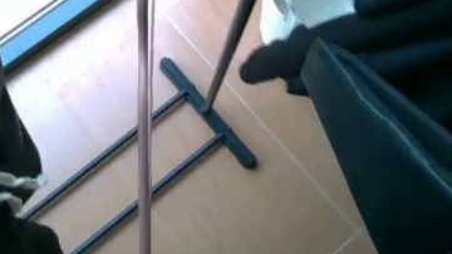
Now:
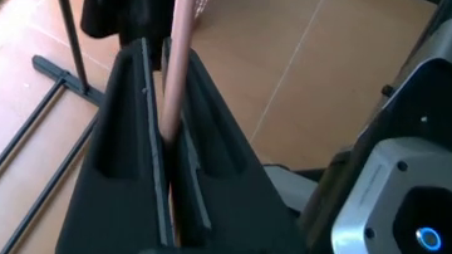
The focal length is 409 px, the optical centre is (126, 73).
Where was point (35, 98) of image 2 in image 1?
[154, 101]
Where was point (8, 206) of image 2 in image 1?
[101, 201]
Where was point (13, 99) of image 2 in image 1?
[131, 95]
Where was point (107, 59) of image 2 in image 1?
[237, 81]
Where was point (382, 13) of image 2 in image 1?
out of view
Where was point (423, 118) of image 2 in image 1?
out of view
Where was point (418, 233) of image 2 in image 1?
out of view
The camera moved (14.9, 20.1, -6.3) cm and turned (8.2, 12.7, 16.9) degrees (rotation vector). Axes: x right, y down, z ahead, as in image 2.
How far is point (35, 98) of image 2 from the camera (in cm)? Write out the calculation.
In image 1: (154, 101)
Lens distortion: small
With the camera's turn undone = (154, 101) rotated by (-8.2, -12.7, -16.9) degrees = (80, 164)
Shift in y = 164 − 98 = 66 px
Pixels from centre = 164 − 73 = 91 px
Depth = (focal length × move down − pixels from centre × move ahead) / shift = (409 × 20.1 − 91 × (-6.3)) / 66 = (8220.9 − (-573.3)) / 66 = 8794.2 / 66 = 133.2 cm
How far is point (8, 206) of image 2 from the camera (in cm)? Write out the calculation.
In image 1: (101, 201)
Lens distortion: small
With the camera's turn undone = (101, 201) rotated by (-8.2, -12.7, -16.9) degrees = (56, 289)
Shift in y = 289 − 206 = 83 px
Pixels from centre = 289 − 73 = 216 px
Depth = (focal length × move down − pixels from centre × move ahead) / shift = (409 × 20.1 − 216 × (-6.3)) / 83 = (8220.9 − (-1360.8)) / 83 = 9581.7 / 83 = 115.4 cm
